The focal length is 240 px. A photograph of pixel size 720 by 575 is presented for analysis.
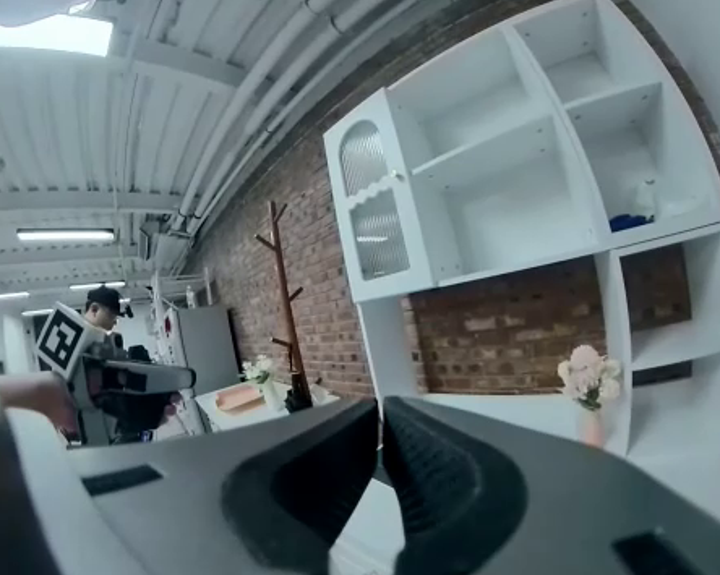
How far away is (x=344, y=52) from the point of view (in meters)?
0.966

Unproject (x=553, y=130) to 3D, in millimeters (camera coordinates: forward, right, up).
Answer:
(421, 458, 376)

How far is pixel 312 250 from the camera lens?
4.759ft

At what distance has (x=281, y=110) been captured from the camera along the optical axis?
52.87 inches

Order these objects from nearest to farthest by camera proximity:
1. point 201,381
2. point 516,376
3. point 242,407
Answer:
1. point 516,376
2. point 242,407
3. point 201,381

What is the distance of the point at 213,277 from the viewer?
280.9cm

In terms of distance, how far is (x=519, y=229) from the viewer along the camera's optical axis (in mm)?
651

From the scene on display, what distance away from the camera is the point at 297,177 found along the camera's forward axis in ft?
4.936

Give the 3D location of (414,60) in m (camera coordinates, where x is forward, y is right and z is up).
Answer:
(0.877, 0.237, 1.065)

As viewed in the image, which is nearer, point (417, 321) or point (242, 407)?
point (417, 321)

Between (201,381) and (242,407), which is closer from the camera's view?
(242,407)

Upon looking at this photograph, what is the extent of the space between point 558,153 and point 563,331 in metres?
0.545

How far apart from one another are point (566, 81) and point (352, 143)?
2.425ft

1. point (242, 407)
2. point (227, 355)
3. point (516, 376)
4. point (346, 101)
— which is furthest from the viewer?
point (227, 355)

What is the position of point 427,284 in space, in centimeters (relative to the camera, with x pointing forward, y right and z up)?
(61.5, 17.3, 0.8)

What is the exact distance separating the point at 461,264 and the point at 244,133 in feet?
5.361

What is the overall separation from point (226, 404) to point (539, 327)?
1.788 metres

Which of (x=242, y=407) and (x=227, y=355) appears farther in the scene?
(x=227, y=355)

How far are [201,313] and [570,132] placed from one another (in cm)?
279.6

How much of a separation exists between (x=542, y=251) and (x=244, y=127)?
1980 millimetres

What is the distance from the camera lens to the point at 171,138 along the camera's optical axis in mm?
1672

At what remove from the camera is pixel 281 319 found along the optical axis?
176.5 centimetres

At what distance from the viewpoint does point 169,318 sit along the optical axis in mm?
2063
